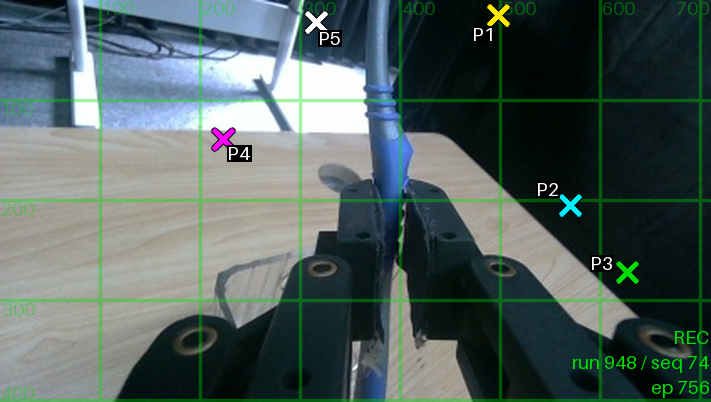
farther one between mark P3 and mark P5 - Mark P5.
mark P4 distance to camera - 14.3 in.
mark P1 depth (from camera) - 53.2 in.
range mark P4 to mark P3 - 47.1 in.
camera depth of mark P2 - 46.6 in.
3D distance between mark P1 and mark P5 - 43.6 in.
